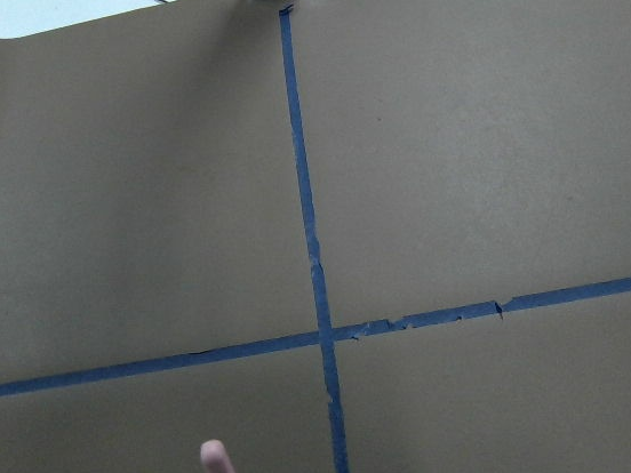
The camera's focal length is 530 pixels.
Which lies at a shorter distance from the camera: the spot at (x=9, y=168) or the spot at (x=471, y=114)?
The spot at (x=471, y=114)
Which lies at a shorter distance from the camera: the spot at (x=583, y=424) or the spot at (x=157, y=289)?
The spot at (x=583, y=424)
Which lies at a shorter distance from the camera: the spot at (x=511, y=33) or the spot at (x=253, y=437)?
The spot at (x=253, y=437)
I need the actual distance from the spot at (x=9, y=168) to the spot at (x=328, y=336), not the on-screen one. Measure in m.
About 0.365 m
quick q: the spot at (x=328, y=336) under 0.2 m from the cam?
No
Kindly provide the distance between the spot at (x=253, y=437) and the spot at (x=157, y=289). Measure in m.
About 0.145 m
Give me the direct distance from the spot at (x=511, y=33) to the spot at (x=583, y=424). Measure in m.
About 0.343 m
